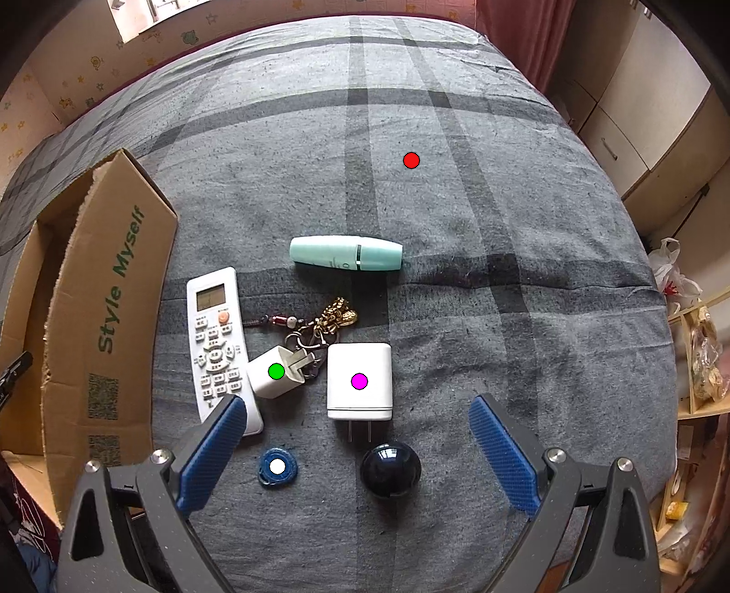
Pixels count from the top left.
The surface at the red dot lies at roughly 10 inches from the camera.
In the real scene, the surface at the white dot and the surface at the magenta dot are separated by 3 inches, point to point.
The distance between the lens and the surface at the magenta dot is 7 inches.
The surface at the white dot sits 7 inches from the camera.
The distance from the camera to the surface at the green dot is 7 inches.
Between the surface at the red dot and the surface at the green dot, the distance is 9 inches.
